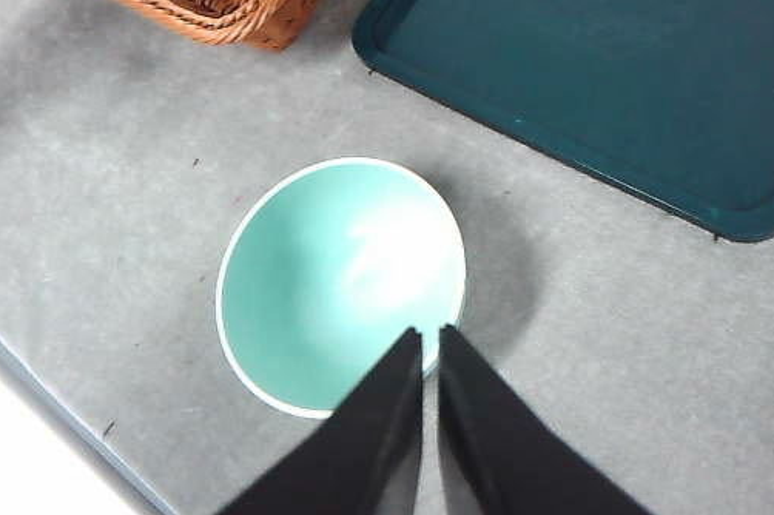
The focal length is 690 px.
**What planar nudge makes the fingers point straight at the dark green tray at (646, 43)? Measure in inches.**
Right 4.7 inches and up 0.2 inches

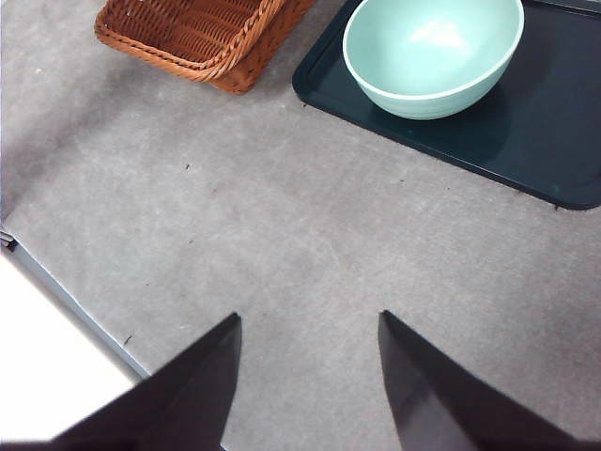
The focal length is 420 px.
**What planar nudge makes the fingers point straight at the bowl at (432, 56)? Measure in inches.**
Right 4.0 inches and up 2.9 inches

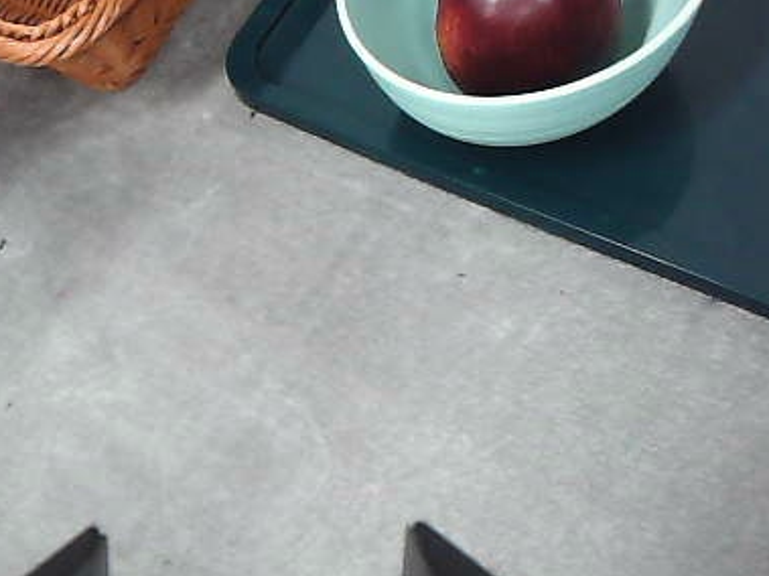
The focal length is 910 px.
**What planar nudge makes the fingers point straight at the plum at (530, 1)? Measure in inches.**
Right 3.5 inches and up 2.6 inches

